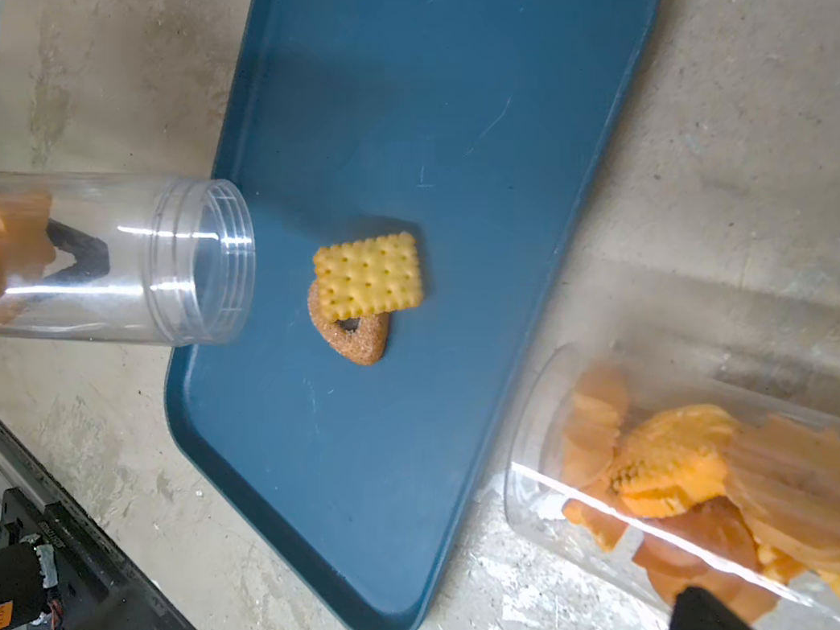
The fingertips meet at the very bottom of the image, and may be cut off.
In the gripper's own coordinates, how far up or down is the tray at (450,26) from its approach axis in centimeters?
8.6 up

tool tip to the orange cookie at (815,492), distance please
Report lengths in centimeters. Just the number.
11.1

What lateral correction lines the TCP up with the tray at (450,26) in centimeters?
1.7 right

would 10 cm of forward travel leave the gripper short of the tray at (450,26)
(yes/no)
Yes

